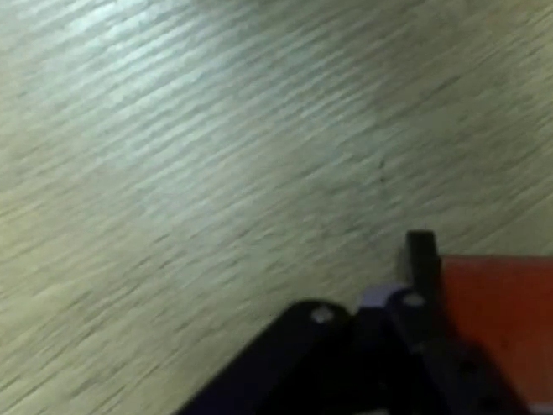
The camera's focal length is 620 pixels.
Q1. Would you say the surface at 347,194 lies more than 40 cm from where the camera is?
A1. Nope

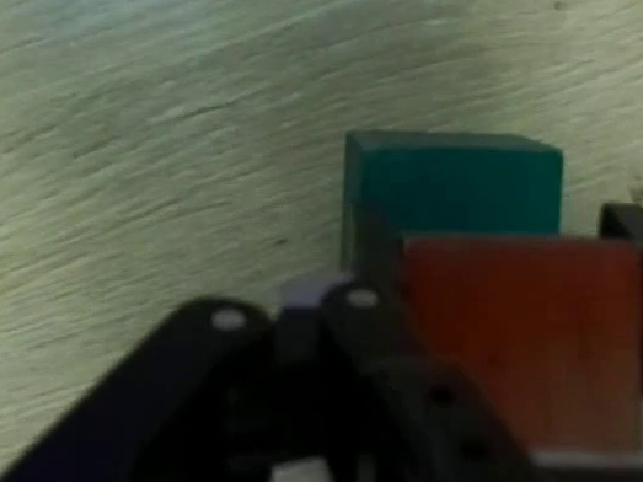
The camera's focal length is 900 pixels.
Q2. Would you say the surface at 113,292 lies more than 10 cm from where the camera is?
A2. Yep

